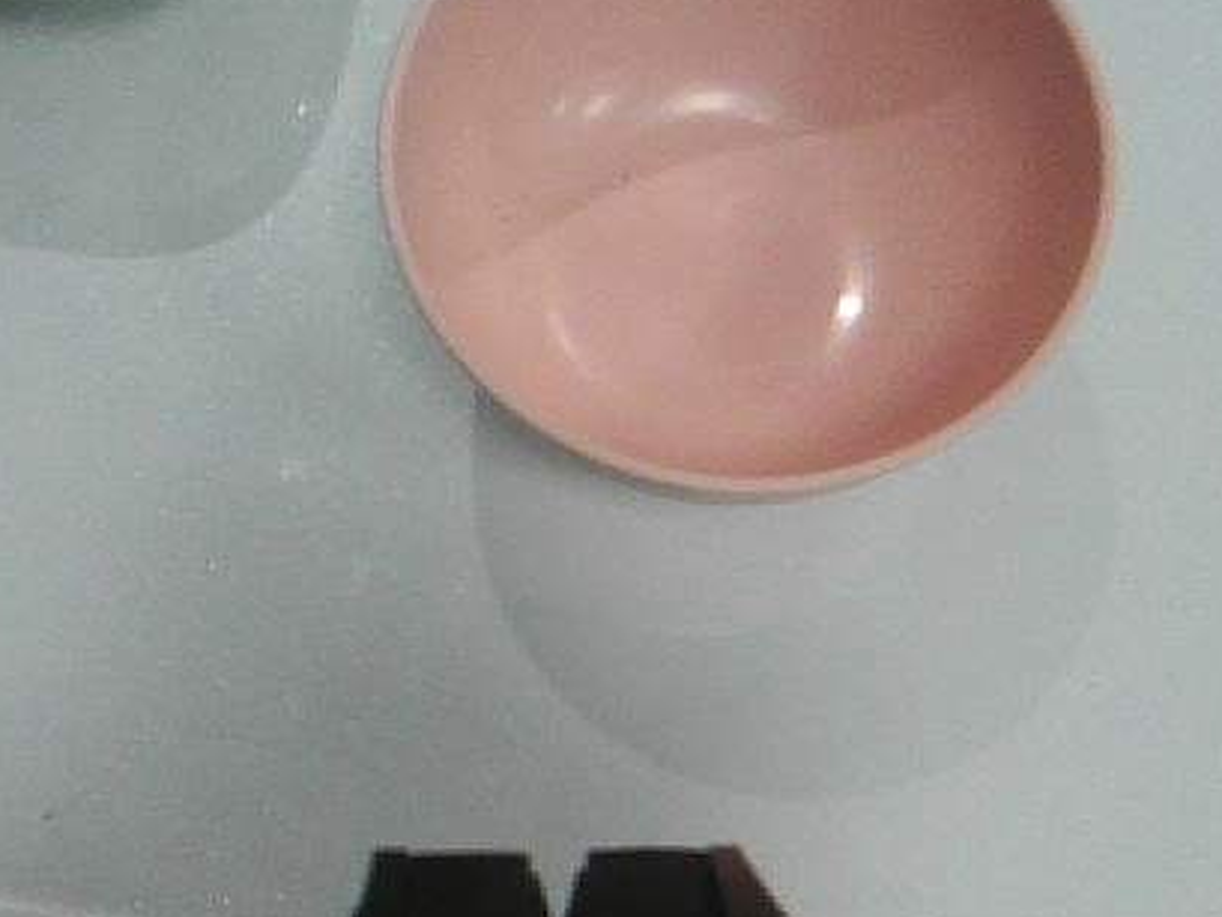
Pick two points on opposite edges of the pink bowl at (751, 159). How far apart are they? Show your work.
Real span ≈ 13.3 cm
Edge pixels: (386, 188), (1109, 188)
Apparent span = 1109 - 386 = 723 px
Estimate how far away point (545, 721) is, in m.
0.306
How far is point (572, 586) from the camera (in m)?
0.313
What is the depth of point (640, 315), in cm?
31.2
